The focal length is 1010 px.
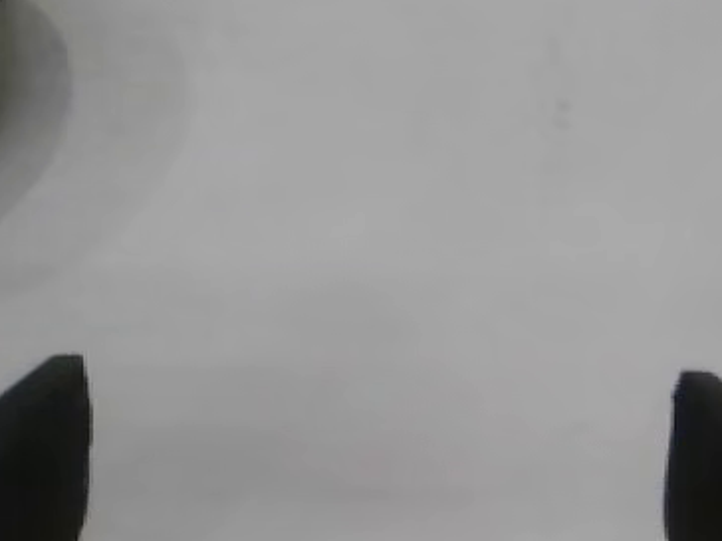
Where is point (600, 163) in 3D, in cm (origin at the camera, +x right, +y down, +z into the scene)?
(10.9, -4.9, 45.9)

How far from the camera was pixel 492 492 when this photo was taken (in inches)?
14.53

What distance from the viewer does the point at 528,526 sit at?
0.36 meters

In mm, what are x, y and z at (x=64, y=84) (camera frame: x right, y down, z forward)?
(-144, -91, 493)

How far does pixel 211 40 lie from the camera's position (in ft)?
1.68

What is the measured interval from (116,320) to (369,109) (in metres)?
0.15

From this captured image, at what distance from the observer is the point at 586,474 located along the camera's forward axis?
14.66 inches

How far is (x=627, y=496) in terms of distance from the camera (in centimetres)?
36.8

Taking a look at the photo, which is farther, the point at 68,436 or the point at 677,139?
the point at 677,139

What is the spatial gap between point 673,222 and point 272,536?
21.4 cm

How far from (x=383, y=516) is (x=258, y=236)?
0.438ft

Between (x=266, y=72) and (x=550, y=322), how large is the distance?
19.2 cm

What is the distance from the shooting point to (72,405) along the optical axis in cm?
11.6

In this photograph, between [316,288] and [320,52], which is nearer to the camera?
[316,288]

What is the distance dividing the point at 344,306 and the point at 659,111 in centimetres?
18.5

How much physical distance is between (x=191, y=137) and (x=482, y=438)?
0.20 m

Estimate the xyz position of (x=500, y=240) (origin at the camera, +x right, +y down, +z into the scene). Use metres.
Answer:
(0.060, -0.013, 0.434)

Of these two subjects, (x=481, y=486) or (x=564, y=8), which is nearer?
(x=481, y=486)

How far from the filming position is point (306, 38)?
20.17 inches

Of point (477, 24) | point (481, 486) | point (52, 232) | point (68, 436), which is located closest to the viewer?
point (68, 436)

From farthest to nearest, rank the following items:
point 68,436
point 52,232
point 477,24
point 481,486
point 477,24
point 52,232
point 481,486
point 68,436

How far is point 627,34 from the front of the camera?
511 mm

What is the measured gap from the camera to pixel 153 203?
17.68 inches
